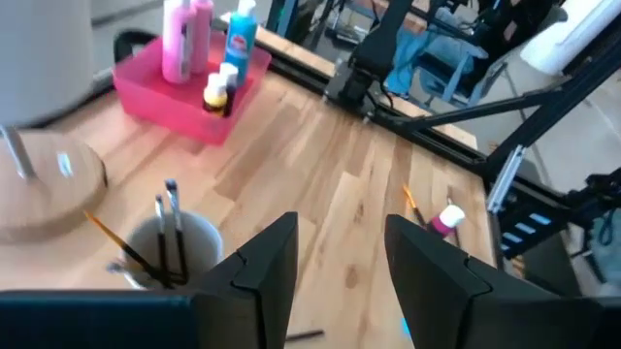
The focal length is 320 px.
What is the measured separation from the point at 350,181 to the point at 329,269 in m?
0.19

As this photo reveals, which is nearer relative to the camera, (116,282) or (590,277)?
(116,282)

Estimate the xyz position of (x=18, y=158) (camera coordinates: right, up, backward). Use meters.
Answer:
(-0.305, 0.020, -0.324)

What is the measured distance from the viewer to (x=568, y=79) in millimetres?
573

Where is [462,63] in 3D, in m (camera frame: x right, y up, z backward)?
(0.839, 0.637, -1.747)

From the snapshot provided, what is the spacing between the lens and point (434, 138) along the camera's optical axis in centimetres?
75.9

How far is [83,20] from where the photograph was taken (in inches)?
9.53

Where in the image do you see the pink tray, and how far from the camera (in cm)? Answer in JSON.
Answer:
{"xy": [184, 87], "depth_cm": 58.4}

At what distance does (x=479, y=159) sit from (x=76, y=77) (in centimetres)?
77.0

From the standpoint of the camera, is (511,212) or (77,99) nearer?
(77,99)

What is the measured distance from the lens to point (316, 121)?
0.66 meters

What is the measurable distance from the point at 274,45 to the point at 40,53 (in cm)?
65.6

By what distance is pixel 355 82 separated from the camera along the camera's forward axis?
2.295 ft

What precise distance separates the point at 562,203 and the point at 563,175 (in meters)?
2.67

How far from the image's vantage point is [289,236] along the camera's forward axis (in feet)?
0.28

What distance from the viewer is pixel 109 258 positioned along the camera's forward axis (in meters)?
0.35

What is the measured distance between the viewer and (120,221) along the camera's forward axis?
1.251ft

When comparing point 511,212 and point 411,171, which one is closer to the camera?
point 411,171
